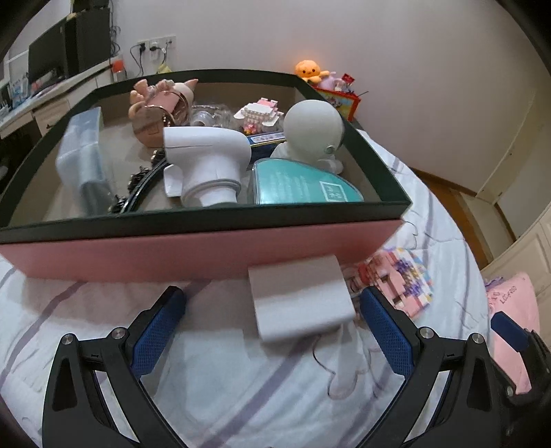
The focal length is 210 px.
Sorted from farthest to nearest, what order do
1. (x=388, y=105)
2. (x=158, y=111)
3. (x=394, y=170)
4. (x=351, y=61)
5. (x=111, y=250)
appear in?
(x=388, y=105) > (x=351, y=61) > (x=394, y=170) > (x=158, y=111) > (x=111, y=250)

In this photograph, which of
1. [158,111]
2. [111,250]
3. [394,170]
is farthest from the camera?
[394,170]

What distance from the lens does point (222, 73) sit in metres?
0.206

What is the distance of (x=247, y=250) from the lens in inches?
3.57

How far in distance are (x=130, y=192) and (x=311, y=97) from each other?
191 millimetres

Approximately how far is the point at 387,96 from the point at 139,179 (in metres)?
1.550

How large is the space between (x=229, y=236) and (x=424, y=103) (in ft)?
5.843

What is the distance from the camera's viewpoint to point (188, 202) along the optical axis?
4.25 inches

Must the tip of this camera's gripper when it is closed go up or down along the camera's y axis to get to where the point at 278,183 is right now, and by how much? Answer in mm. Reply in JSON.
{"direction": "up", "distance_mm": 57}

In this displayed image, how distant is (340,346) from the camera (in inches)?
3.98

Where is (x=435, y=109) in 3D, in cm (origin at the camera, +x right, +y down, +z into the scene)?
(128.4, -91.4, 108.4)

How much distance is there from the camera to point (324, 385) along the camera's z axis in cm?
8.7

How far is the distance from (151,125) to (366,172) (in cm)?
18.1

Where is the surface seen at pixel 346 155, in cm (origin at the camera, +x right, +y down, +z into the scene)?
(5.5, -5.1, 14.1)

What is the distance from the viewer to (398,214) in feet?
0.319

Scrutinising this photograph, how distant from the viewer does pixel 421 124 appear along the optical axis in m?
1.223

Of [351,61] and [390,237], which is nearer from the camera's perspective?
[390,237]

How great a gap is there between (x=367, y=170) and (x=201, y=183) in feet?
0.326

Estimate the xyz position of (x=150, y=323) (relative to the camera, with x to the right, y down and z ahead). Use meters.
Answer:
(-0.050, 0.040, 0.071)

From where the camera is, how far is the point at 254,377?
8.7 cm

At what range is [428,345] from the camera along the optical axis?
0.054m

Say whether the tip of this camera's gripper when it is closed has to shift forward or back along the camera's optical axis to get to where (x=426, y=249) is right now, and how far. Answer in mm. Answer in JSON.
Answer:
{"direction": "forward", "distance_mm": 21}

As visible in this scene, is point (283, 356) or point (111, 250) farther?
point (283, 356)

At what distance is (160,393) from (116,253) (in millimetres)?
73

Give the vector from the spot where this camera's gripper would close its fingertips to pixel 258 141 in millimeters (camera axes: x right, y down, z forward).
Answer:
(-10, -103, 31)

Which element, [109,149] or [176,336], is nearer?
[176,336]

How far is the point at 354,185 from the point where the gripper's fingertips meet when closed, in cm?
8.4
